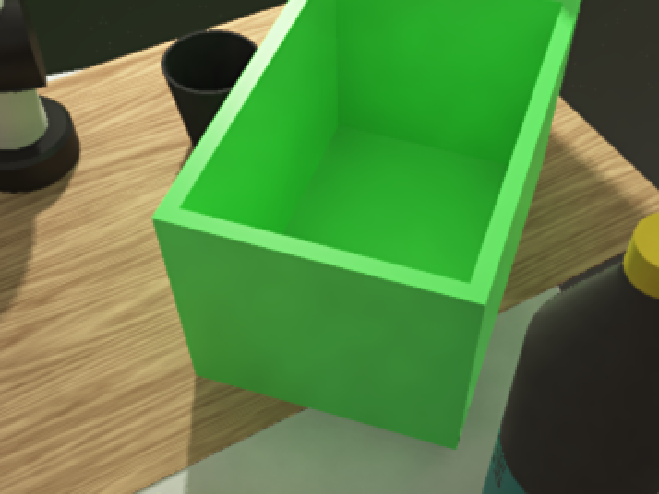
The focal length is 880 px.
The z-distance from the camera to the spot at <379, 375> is 57 cm.
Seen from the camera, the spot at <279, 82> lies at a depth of 65 cm.
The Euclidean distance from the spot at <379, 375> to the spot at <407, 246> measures 18 cm.
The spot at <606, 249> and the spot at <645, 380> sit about 40 cm from each other.
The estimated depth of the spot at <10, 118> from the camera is 74 cm.
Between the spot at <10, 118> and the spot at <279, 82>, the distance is 24 cm.
